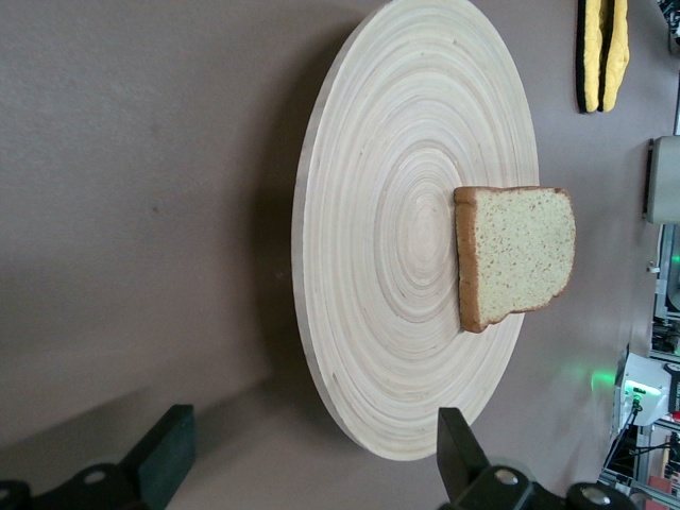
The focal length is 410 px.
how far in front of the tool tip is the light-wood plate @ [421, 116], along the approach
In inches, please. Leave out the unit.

4.8

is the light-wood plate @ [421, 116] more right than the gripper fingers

Yes

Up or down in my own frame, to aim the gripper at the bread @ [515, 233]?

up

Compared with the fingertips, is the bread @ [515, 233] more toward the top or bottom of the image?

Top

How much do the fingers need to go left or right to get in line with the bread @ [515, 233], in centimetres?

15.4 right

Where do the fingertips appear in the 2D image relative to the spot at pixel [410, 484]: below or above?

Above

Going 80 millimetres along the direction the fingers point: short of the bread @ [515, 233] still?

Yes

